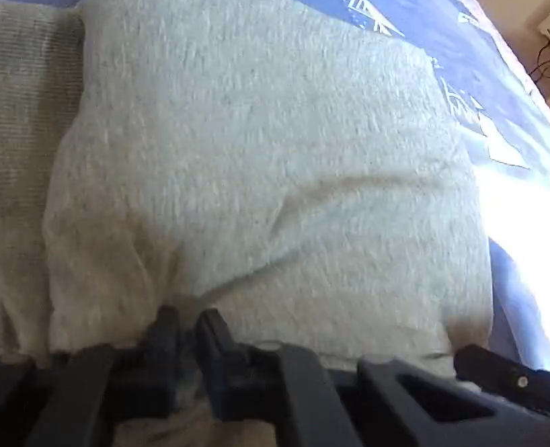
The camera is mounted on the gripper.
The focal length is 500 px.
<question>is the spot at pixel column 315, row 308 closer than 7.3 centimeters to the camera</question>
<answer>Nope.</answer>
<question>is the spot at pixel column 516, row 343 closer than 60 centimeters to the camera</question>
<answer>Yep.</answer>
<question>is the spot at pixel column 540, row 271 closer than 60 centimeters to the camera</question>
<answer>Yep.</answer>
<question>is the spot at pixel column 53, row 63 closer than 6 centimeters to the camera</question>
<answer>Nope.</answer>
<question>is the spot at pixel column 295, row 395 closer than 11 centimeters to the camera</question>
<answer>Yep.</answer>
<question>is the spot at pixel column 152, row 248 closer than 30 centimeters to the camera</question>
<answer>Yep.</answer>
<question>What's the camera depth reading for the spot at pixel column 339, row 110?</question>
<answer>20.0 centimeters.</answer>
